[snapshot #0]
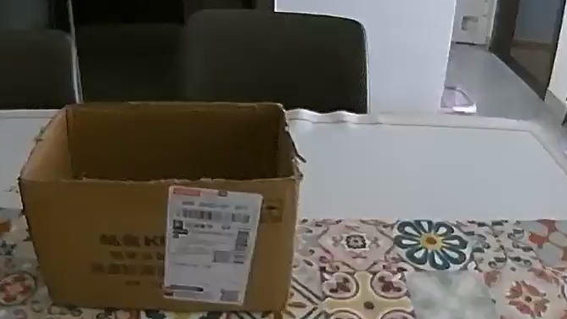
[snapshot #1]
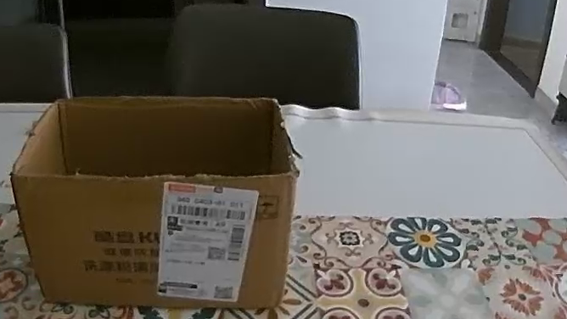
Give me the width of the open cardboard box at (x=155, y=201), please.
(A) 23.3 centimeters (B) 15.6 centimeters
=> A
